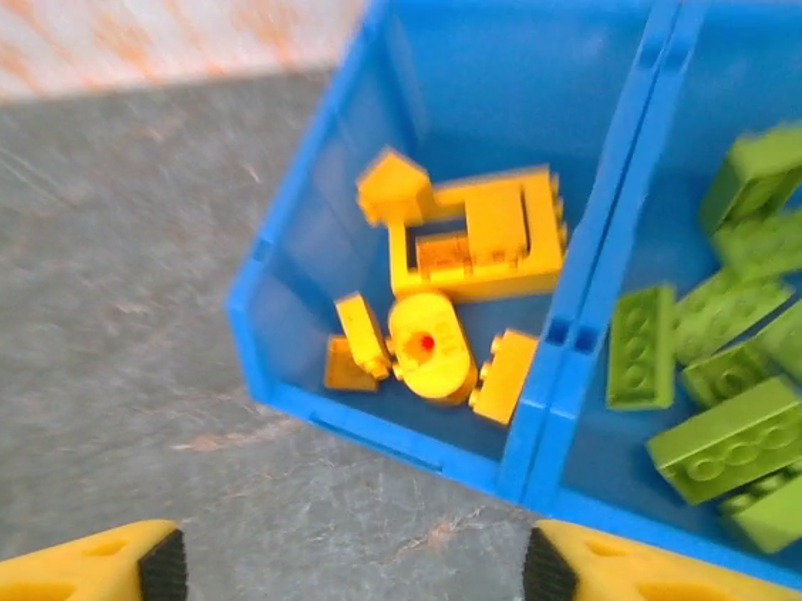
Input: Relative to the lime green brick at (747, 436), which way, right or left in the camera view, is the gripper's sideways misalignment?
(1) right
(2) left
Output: 2
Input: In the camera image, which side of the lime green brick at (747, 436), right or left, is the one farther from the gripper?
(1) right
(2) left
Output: 1
